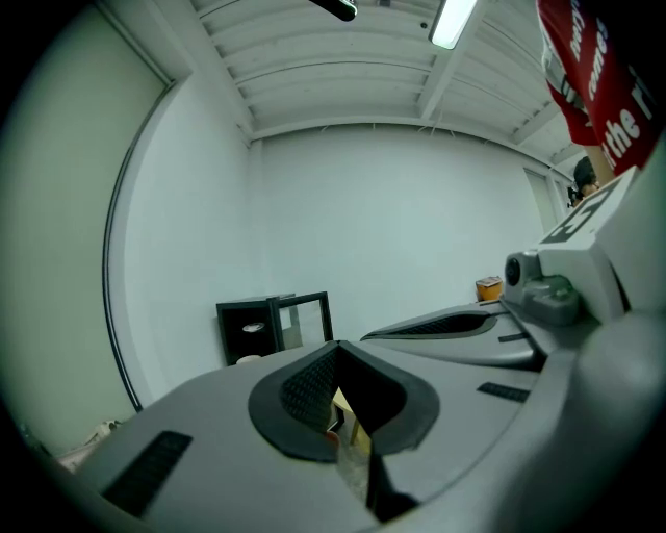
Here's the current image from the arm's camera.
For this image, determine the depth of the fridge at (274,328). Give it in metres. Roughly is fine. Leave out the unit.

0.7

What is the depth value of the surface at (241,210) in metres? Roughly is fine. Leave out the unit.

1.3

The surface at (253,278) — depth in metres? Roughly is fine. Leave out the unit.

1.3

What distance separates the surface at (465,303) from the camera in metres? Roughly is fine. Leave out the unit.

1.3

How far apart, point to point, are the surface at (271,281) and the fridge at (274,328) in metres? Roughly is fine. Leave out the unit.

0.7

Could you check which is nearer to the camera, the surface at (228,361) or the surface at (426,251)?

surface at (228,361)

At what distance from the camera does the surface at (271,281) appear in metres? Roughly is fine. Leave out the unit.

1.3

